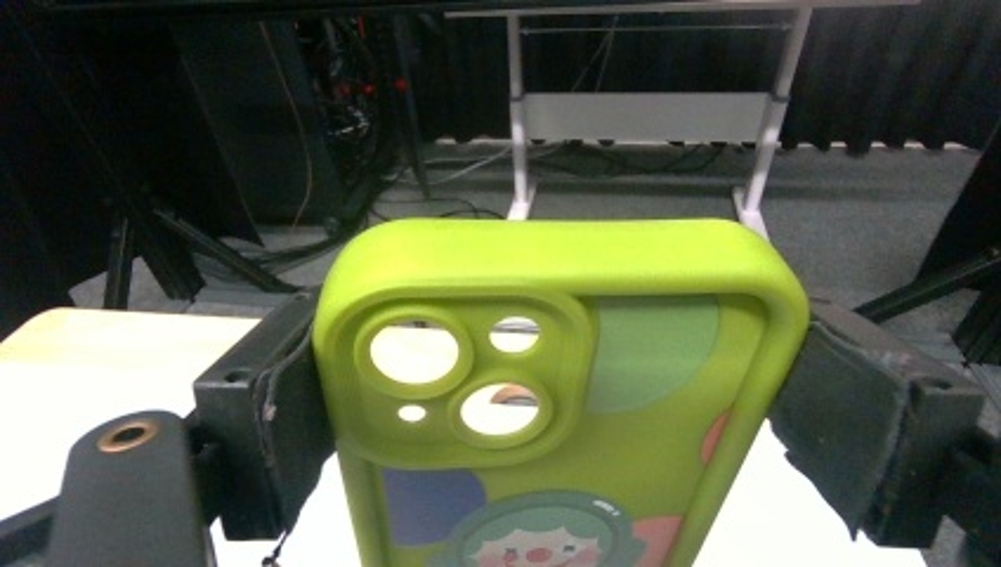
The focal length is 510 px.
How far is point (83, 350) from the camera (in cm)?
50.6
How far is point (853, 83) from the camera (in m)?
1.844
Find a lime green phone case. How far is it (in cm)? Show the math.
Pixel: (553, 357)
Opposite edges: (324, 393), (775, 393)
Span in the image = 775 - 324 = 451 px
True span ~ 7.0 cm
Distance from the camera = focal length * true span / span in the image = 510 * 7.0 / 451 = 7.9 cm
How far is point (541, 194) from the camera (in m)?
1.895
